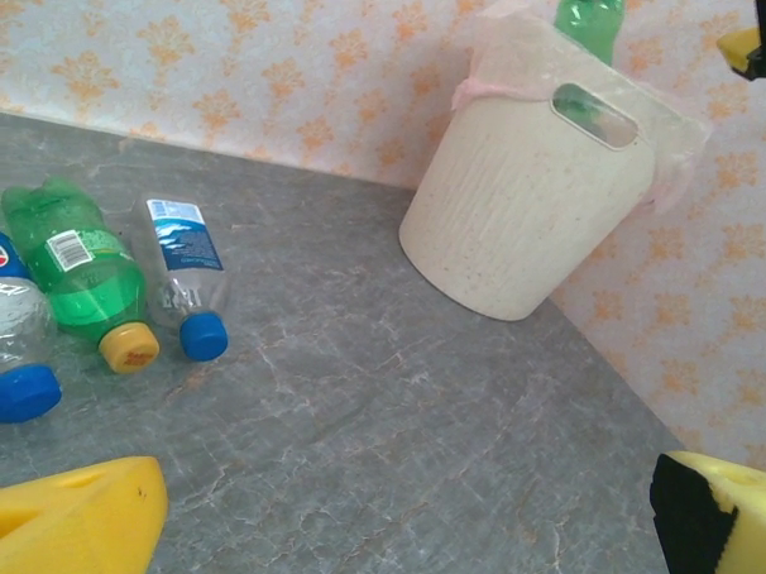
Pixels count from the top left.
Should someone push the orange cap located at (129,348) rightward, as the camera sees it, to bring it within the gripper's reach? Yes.
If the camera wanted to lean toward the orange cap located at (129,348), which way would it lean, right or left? Left.
